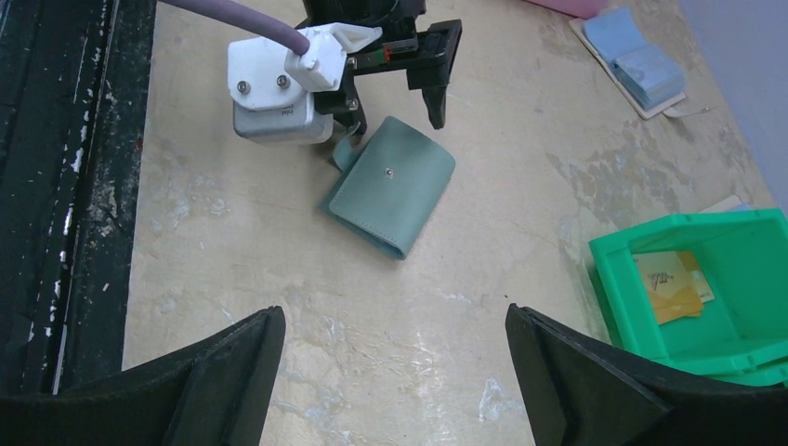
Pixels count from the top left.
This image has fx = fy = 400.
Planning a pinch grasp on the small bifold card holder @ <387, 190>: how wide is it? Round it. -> 9 cm
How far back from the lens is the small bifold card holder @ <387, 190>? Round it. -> 31 cm
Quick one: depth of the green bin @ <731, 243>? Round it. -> 39 cm
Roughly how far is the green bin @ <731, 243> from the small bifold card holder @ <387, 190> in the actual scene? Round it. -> 35 cm
